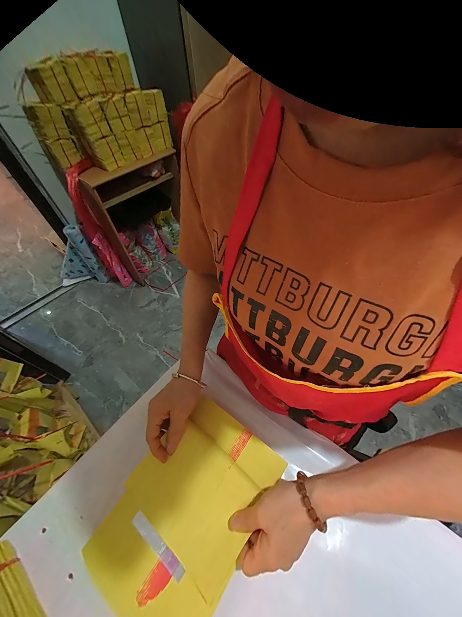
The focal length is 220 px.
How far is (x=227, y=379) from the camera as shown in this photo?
1.406ft

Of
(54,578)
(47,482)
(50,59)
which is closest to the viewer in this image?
(54,578)

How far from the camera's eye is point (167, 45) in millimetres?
1278

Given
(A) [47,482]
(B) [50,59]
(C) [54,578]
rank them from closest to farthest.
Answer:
(C) [54,578] → (A) [47,482] → (B) [50,59]

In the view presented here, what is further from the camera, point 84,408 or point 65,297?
point 65,297

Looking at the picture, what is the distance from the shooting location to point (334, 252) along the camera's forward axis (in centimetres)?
14.9

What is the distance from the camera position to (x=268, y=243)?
0.177 metres

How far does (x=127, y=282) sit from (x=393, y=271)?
6.501 feet

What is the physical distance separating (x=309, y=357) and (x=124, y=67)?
2.020 metres

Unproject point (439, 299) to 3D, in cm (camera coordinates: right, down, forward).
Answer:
(12.5, -0.6, 13.1)

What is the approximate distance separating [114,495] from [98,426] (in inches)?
40.22

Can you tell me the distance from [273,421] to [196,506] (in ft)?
0.522

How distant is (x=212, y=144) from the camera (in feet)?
0.636

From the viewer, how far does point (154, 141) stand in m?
1.416

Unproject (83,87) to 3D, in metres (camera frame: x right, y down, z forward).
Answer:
(-0.841, -1.262, 1.254)

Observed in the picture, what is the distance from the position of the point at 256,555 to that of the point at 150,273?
6.613 feet

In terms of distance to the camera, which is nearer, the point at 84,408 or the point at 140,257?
the point at 84,408

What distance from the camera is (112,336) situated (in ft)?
5.136

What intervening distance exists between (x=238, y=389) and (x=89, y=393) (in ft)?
4.084

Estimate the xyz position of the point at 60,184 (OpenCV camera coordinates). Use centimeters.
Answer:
(-135.1, -98.0, 173.7)

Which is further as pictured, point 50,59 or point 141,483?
point 50,59

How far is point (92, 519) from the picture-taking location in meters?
0.307

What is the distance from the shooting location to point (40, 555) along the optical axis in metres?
0.286
